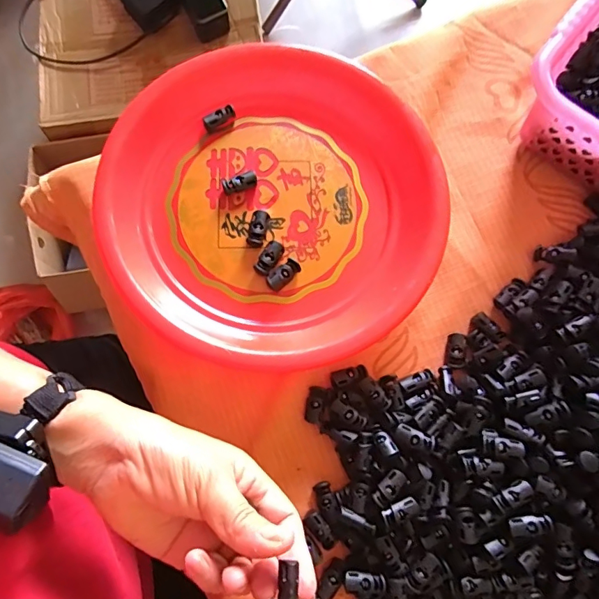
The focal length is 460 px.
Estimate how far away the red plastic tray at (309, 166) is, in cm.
36.0
